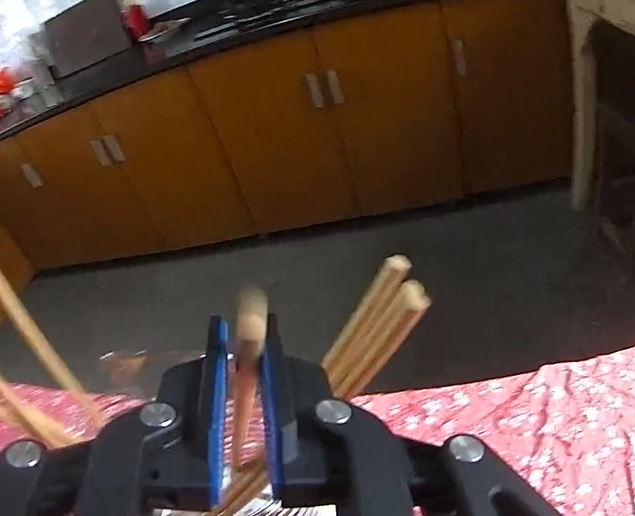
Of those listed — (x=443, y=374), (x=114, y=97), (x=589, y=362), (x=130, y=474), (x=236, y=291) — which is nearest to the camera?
(x=130, y=474)

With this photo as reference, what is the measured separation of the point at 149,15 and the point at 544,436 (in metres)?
1.889

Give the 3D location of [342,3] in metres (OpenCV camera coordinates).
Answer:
(0.094, -0.678, 1.032)

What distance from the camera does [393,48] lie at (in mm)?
1091

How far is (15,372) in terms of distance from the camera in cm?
128.5

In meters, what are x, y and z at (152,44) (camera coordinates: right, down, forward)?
(-0.590, -0.793, 1.389)

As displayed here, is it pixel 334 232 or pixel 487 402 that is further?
pixel 334 232

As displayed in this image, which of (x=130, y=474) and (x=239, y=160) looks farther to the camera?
(x=239, y=160)

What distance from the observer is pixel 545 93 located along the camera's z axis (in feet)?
3.750

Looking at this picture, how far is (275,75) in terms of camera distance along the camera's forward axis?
1.155m

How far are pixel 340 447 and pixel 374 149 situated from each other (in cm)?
129.9

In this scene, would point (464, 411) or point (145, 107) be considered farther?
point (145, 107)

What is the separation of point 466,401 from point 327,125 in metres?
1.065

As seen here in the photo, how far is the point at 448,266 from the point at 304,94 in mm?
661

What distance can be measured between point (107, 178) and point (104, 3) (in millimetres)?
785

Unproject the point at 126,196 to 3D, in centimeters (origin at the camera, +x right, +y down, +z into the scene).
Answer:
(-69.0, -21.8, 145.5)

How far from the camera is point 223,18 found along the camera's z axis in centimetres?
128.0

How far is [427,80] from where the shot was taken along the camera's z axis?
1.149 m

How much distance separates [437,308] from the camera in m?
1.171

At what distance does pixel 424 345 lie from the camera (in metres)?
1.094

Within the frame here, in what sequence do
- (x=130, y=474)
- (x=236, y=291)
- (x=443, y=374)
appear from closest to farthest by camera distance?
(x=130, y=474) → (x=443, y=374) → (x=236, y=291)

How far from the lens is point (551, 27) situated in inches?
39.32
